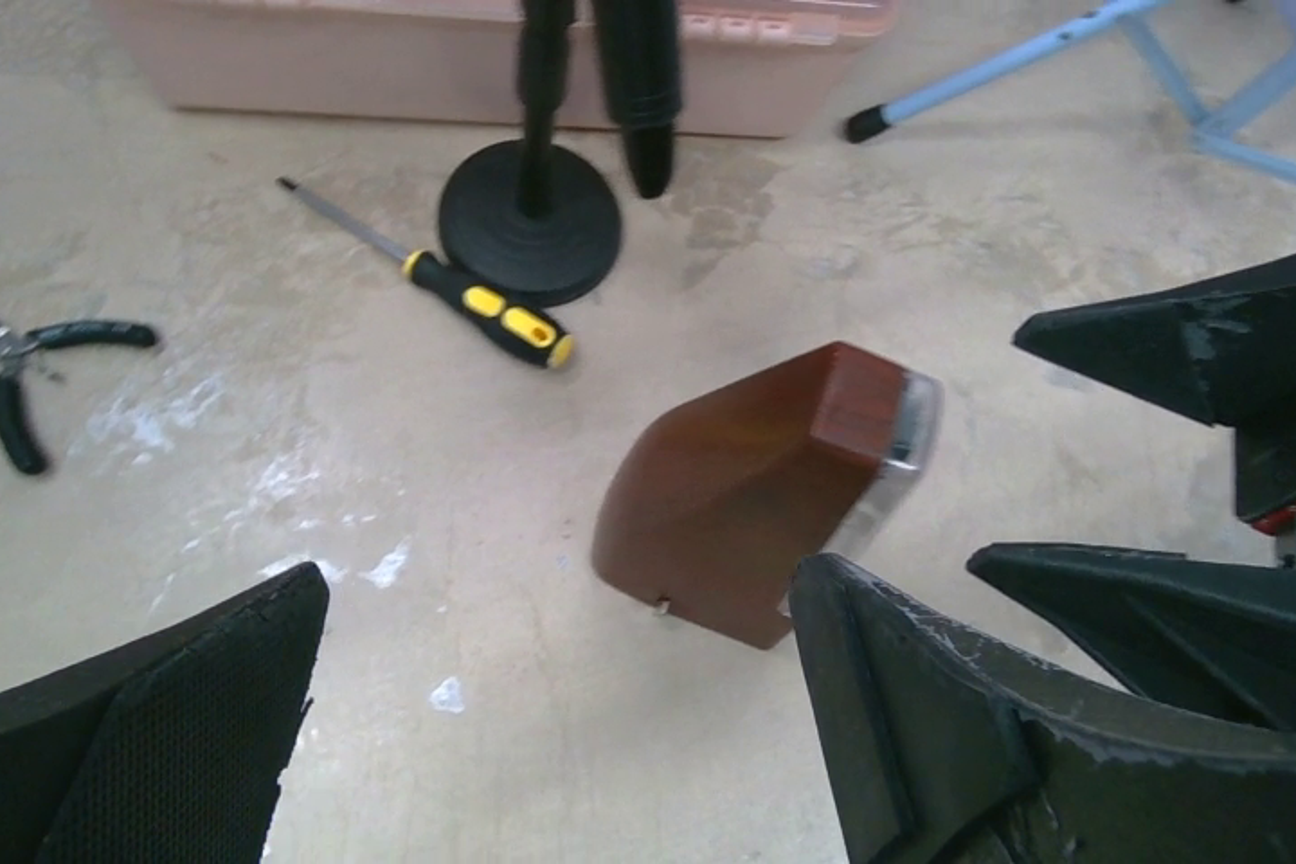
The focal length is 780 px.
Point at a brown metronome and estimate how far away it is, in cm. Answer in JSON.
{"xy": [765, 476], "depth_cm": 25.4}
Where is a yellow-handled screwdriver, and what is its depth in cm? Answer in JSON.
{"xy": [517, 324], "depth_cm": 41.0}
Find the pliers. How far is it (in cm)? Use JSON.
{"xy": [13, 346], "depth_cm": 39.1}
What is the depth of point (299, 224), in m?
0.443
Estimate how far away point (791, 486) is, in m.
0.251
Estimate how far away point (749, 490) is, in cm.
26.5
